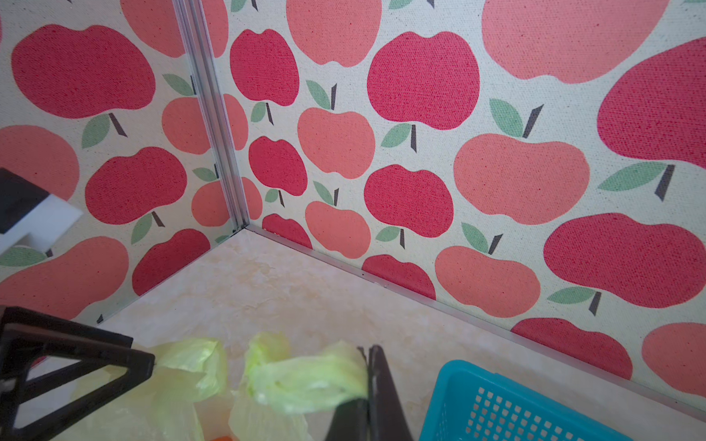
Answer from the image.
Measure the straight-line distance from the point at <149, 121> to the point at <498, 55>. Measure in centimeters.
66.4 cm
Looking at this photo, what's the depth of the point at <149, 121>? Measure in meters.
0.575 m
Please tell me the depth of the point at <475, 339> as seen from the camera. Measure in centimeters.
49.3 cm
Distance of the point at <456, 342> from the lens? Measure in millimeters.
491 mm
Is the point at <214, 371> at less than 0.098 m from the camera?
Nope
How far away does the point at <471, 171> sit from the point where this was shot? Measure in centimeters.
44.0 cm
